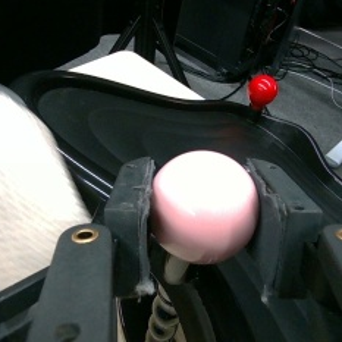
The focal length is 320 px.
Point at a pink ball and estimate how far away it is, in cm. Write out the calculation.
Position in the image: (204, 206)
Edges: (187, 153), (219, 261)
Size in pixels = √((219 − 187)² + (261 − 153)²) = 113 px
Actual size ≈ 3.2 cm
Distance = focal length × actual size / size in pixels = 320 × 3.2 / 113 = 9.1 cm
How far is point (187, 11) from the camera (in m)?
1.599
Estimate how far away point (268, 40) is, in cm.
175.5
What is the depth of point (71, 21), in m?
1.343
